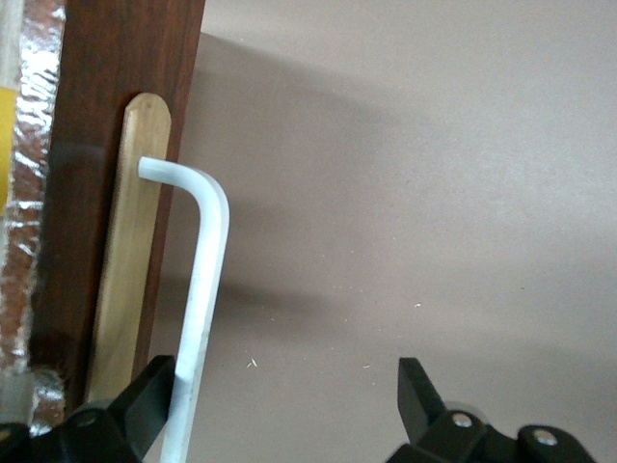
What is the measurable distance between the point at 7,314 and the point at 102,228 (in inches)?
1.47

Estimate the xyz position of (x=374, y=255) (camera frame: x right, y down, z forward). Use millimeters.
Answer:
(47, 15, 280)

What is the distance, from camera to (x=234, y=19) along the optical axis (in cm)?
26.7

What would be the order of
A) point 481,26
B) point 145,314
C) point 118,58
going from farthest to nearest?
point 481,26, point 145,314, point 118,58

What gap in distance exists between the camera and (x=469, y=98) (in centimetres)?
26.2

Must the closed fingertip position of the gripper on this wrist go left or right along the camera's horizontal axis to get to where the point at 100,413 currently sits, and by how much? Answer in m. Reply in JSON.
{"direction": "left", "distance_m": 0.052}

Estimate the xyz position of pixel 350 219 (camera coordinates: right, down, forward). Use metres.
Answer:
(0.029, -0.012, 0.278)

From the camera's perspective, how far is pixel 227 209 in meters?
0.131

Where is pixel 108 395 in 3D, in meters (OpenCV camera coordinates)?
(-0.078, 0.061, 0.142)

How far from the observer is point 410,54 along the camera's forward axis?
261 mm

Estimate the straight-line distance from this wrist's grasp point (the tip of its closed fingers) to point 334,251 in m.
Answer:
0.131

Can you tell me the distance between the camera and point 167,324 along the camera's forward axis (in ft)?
0.974

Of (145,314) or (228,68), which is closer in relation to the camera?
(145,314)

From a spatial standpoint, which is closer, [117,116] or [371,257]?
[117,116]

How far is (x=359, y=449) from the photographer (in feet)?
0.981

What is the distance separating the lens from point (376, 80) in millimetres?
265

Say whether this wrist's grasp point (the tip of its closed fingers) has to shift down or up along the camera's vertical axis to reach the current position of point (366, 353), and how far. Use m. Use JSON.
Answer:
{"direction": "down", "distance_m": 0.029}

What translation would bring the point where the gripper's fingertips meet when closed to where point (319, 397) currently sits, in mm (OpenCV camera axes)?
(17, 67, 132)

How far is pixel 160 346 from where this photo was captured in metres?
0.299

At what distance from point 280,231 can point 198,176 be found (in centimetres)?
15.6

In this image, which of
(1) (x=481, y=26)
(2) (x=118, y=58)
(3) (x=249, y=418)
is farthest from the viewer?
(3) (x=249, y=418)

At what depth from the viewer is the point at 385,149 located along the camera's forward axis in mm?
270

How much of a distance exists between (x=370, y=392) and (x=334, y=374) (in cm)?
3.2

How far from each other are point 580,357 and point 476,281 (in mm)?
97

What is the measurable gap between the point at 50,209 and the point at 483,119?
26.2cm

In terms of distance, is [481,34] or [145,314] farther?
[481,34]

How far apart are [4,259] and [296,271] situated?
197 mm
